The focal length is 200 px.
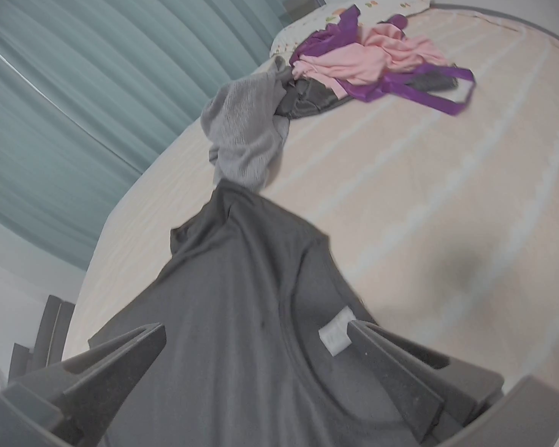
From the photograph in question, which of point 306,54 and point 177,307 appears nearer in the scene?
point 177,307

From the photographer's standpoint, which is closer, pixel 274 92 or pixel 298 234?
pixel 298 234

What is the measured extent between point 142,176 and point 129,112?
0.522 m

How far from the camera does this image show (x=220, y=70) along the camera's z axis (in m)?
1.108

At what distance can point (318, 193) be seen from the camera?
0.232 meters

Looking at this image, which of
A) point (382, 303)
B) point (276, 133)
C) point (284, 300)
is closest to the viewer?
point (382, 303)

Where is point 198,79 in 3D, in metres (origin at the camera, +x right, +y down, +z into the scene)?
(-0.517, -0.988, 1.096)

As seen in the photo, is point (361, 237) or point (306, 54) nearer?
point (361, 237)

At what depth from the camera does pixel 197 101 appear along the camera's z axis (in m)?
1.185

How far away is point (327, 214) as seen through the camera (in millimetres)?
209

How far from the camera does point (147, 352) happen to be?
2.50 inches

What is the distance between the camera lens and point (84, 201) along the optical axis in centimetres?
123.6

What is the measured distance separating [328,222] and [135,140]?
62.67 inches

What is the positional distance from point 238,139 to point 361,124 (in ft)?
0.580

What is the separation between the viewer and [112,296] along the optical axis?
1.270 feet

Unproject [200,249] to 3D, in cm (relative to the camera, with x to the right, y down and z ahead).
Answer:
(-11.1, 3.7, 26.3)

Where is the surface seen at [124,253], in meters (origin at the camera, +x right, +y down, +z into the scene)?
(-0.467, 0.090, 0.485)

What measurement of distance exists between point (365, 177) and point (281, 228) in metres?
0.108

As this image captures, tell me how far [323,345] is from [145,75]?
63.43 inches

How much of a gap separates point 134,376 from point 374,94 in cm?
40.5

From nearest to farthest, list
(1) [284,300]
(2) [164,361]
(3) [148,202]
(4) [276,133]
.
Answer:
(1) [284,300] < (2) [164,361] < (4) [276,133] < (3) [148,202]

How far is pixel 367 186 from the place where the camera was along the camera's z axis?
0.202m

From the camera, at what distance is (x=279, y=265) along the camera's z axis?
19.5cm
